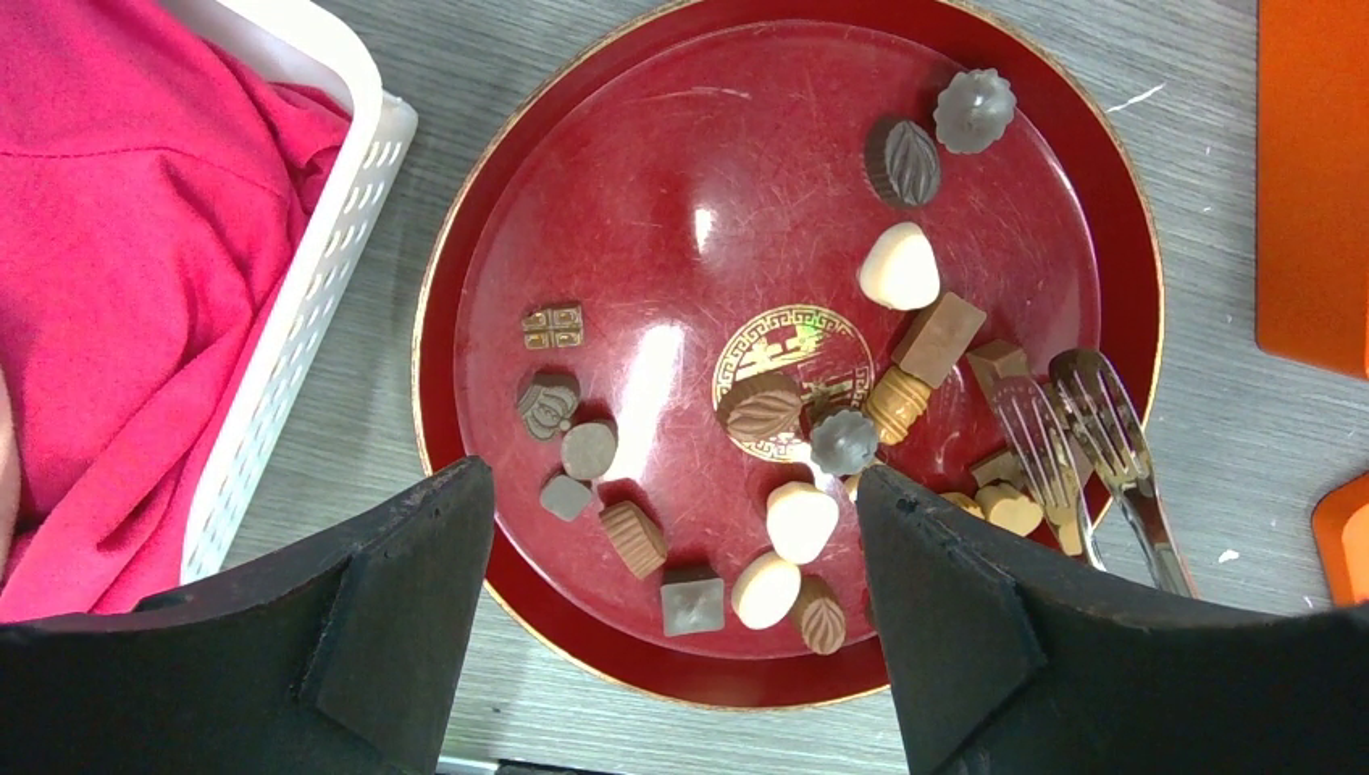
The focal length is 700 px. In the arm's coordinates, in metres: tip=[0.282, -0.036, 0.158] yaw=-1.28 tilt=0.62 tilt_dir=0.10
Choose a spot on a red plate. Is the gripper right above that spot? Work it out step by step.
Red plate: at (667, 202)
Where the gripper would land: (630, 344)
Offset right in the image: about 0.015 m
Offset up in the image: about 0.056 m
Image right, in the arm's axes = (cos(yaw), sin(yaw)) = (cos(-1.28), sin(-1.28)) = (0.287, -0.958)
Image up, in the arm's axes = (-sin(yaw), cos(yaw)) = (0.958, 0.287)
Move = offset right * image right + offset up * image up = 0.015 * (0.287, -0.958) + 0.056 * (0.958, 0.287) = (0.058, 0.002) m
New position = tip + move = (0.282, -0.036) + (0.058, 0.002) = (0.340, -0.034) m
Length of the move = sqrt(0.058^2 + 0.002^2) = 0.058 m
Lined up (within 0.02 m)? 0.058 >= 0.02, so no
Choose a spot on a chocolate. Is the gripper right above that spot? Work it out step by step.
Chocolate: at (635, 533)
Where the gripper would land: (630, 344)
Offset right in the image: about -0.001 m
Offset up in the image: about -0.078 m
Image right, in the arm's axes = (cos(yaw), sin(yaw)) = (cos(-1.28), sin(-1.28)) = (0.287, -0.958)
Image up, in the arm's axes = (-sin(yaw), cos(yaw)) = (0.958, 0.287)
Move = offset right * image right + offset up * image up = -0.001 * (0.287, -0.958) + (-0.078) * (0.958, 0.287) = (-0.075, -0.021) m
New position = tip + move = (0.282, -0.036) + (-0.075, -0.021) = (0.207, -0.057) m
Length of the move = sqrt((-0.075)^2 + (-0.021)^2) = 0.078 m
Lined up (within 0.02 m)? 0.078 >= 0.02, so no
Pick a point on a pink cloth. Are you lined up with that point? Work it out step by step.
Pink cloth: at (168, 154)
Where the gripper would land: (630, 344)
Offset right in the image: about -0.129 m
Offset up in the image: about 0.070 m
Image right, in the arm's axes = (cos(yaw), sin(yaw)) = (cos(-1.28), sin(-1.28)) = (0.287, -0.958)
Image up, in the arm's axes = (-sin(yaw), cos(yaw)) = (0.958, 0.287)
Move = offset right * image right + offset up * image up = -0.129 * (0.287, -0.958) + 0.070 * (0.958, 0.287) = (0.030, 0.144) m
New position = tip + move = (0.282, -0.036) + (0.030, 0.144) = (0.312, 0.108) m
Length of the move = sqrt(0.030^2 + 0.144^2) = 0.147 m
Lined up (within 0.02 m)? 0.147 >= 0.02, so no
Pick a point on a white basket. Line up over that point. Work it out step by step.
White basket: at (310, 41)
Where the gripper would land: (630, 344)
Offset right in the image: about -0.082 m
Offset up in the image: about 0.095 m
Image right, in the arm's axes = (cos(yaw), sin(yaw)) = (cos(-1.28), sin(-1.28)) = (0.287, -0.958)
Image up, in the arm's axes = (-sin(yaw), cos(yaw)) = (0.958, 0.287)
Move = offset right * image right + offset up * image up = -0.082 * (0.287, -0.958) + 0.095 * (0.958, 0.287) = (0.067, 0.106) m
New position = tip + move = (0.282, -0.036) + (0.067, 0.106) = (0.349, 0.070) m
Length of the move = sqrt(0.067^2 + 0.106^2) = 0.125 m
Lined up to begin with (within 0.02 m)? 0.125 >= 0.02, so no
